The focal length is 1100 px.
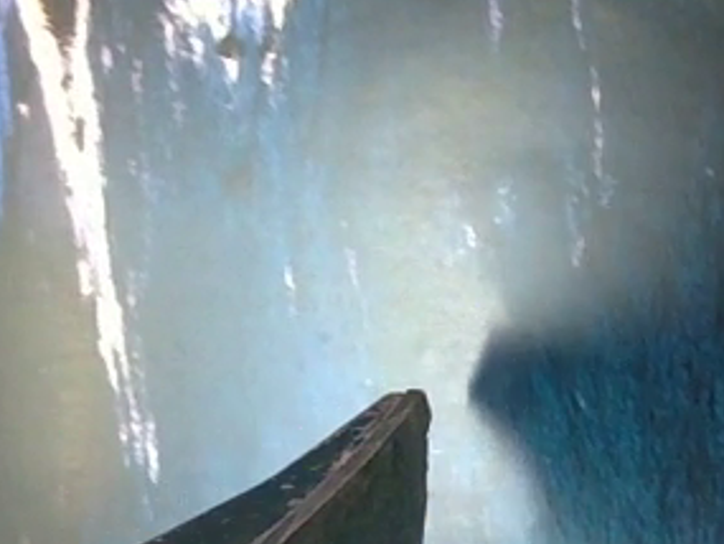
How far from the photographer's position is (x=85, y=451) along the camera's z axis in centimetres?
19.6

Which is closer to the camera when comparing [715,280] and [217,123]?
[715,280]

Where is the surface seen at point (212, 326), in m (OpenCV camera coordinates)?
(-0.022, 0.009, 0.183)

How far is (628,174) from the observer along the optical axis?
150mm

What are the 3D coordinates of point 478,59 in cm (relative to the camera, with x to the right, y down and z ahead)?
(1.7, -3.0, 15.8)

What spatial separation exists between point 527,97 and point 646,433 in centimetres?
5.1

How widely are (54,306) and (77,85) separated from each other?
3.6 cm

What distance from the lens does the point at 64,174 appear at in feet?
0.624

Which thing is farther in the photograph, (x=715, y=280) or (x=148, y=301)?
(x=148, y=301)

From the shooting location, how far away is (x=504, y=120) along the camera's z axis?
15.7 centimetres

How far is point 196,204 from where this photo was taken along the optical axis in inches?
7.11

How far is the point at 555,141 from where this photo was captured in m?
0.154

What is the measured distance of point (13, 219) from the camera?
19.6cm

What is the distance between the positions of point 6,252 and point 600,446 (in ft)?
0.336

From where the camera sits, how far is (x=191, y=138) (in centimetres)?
17.9

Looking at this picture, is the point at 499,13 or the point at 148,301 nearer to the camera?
the point at 499,13

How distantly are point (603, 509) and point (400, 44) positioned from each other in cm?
7.4

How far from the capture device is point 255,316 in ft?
0.587

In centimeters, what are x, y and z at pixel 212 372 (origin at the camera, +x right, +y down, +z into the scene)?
(-2.2, 1.6, 18.4)

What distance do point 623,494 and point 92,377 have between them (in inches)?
3.50

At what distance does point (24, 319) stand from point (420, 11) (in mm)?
85
